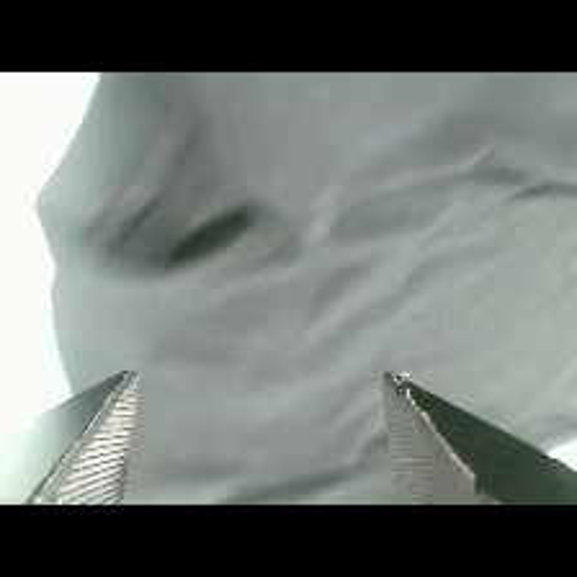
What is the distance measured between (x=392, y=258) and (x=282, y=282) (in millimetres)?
53

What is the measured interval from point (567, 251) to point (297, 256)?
16.3 cm

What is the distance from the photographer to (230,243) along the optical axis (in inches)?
8.72

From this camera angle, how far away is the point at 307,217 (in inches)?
9.07

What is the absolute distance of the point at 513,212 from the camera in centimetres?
27.9

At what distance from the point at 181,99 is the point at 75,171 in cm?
3.6

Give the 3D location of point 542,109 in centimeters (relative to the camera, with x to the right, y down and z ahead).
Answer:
(10.6, -7.4, 24.1)

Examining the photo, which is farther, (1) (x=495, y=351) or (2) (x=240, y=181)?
(1) (x=495, y=351)

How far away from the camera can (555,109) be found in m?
0.244

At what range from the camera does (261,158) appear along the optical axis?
0.203 m

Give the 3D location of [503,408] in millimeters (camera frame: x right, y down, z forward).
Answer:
(159, 75, 419)

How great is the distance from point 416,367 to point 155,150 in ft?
0.684

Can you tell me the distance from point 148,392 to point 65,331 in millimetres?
53

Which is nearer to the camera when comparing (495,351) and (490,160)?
(490,160)

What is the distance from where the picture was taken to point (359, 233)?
0.248m

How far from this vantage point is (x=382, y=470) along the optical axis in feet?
1.341

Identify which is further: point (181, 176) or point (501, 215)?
point (501, 215)

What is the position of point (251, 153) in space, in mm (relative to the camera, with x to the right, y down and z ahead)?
(-6, -47, 199)

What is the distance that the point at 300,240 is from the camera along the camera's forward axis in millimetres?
237

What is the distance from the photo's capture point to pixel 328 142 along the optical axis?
210mm

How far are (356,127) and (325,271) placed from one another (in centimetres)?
6.5
